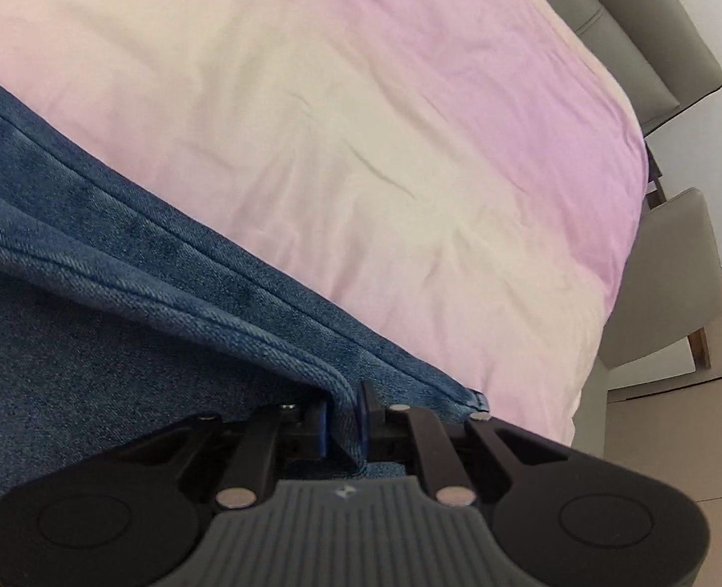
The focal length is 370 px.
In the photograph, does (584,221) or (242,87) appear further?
(584,221)

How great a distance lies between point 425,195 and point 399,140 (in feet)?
0.164

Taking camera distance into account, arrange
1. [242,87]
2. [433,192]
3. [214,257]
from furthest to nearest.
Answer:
[433,192]
[242,87]
[214,257]

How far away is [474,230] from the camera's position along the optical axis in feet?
0.959

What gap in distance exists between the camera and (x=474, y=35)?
343 millimetres

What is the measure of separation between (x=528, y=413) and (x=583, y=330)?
142mm

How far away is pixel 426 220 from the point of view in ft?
0.872

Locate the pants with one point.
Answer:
[77,340]

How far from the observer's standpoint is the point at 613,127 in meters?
0.439

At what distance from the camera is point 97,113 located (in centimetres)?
15.5

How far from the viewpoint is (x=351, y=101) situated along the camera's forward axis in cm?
25.6

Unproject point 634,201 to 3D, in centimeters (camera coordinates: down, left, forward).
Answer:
(-14.4, -42.7, 44.4)

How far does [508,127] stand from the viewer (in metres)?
0.350

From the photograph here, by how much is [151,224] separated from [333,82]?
0.615 feet

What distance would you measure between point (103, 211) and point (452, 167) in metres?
0.268

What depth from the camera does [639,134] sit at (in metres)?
0.468

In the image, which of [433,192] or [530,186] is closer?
[433,192]

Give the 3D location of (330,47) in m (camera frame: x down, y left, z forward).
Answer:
(-0.206, 0.024, 0.258)

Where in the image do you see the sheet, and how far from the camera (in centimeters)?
(402,165), 26.8 centimeters
